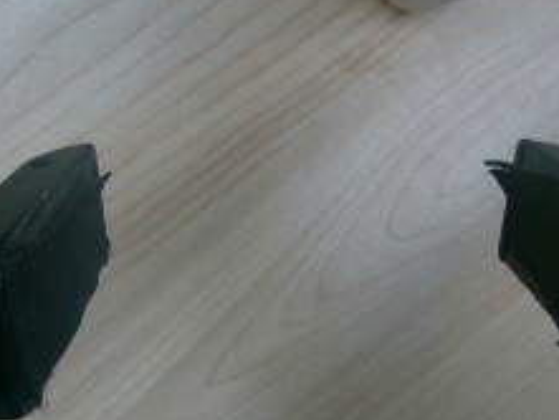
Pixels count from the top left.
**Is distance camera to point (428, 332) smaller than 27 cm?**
Yes.

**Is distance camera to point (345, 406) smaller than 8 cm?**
No.

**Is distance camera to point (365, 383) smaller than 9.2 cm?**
No.

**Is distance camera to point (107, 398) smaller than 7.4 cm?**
No.

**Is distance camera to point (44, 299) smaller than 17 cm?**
Yes.

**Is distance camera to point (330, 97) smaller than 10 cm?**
No.

